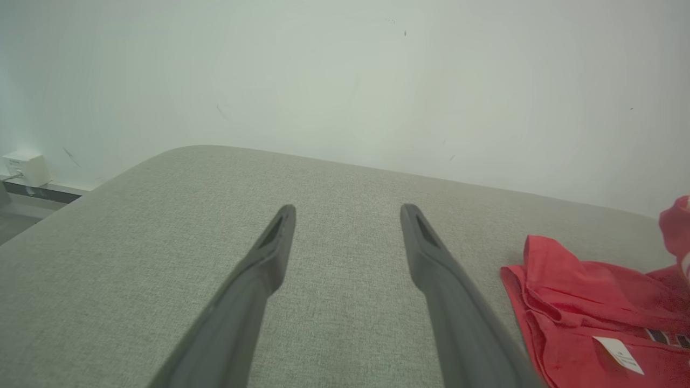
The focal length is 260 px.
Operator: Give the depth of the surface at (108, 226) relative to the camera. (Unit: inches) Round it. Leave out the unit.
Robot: 11
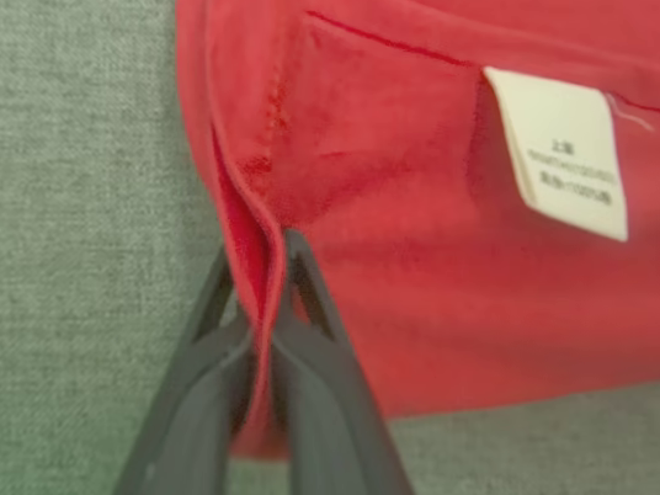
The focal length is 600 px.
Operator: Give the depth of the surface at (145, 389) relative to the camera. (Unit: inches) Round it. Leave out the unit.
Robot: 4
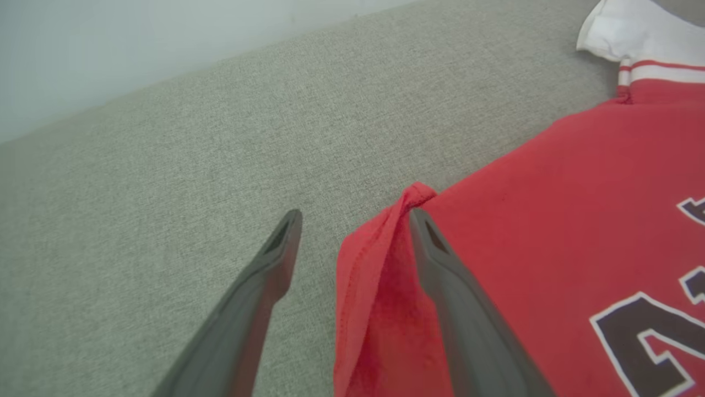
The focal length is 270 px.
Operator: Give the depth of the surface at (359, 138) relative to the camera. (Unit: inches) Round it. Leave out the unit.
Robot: 7
